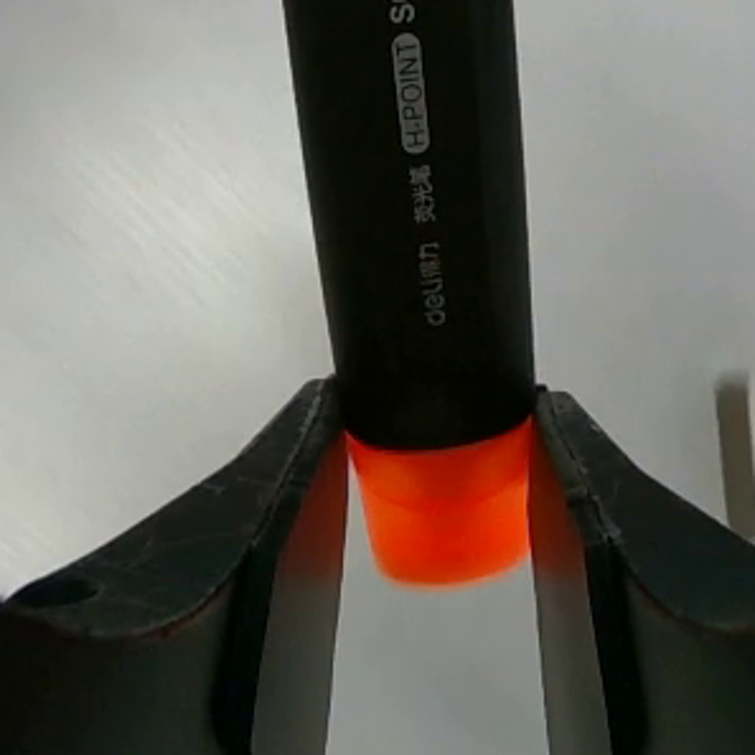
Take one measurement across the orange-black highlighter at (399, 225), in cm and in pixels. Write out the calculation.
True span ≈ 2.6 cm
Opposite edges: (315, 234), (525, 213)
Span in the image = sqrt((525 - 315)^2 + (234 - 213)^2) = 211 px
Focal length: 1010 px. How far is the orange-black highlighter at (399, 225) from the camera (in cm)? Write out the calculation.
Depth = focal length * true span / span in the image = 1010 * 2.6 / 211 = 12.4 cm
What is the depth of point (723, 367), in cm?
37.4
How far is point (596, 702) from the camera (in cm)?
7.1
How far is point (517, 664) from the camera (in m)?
0.35
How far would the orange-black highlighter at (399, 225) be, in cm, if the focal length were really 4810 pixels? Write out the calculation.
Depth = focal length * true span / span in the image = 4810 * 2.6 / 211 = 59.3 cm
